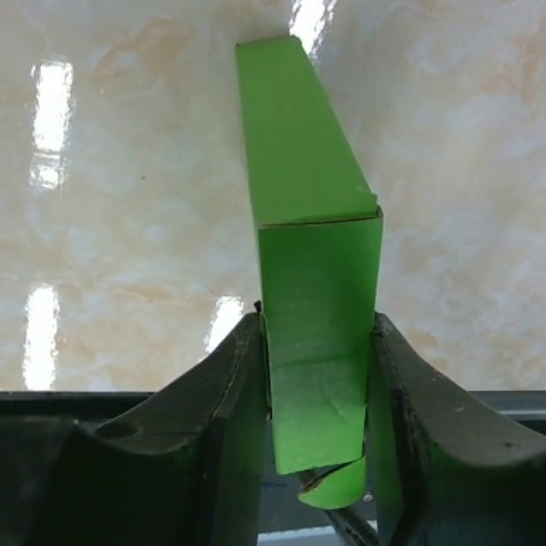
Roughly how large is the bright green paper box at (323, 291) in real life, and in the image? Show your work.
Real size ~ 13.8 cm
Edge pixels: (299, 43), (341, 463)
Apparent size = sqrt((341 - 299)**2 + (463 - 43)**2) = 422 px
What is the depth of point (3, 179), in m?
0.210
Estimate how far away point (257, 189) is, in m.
0.114
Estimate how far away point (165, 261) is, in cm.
25.1
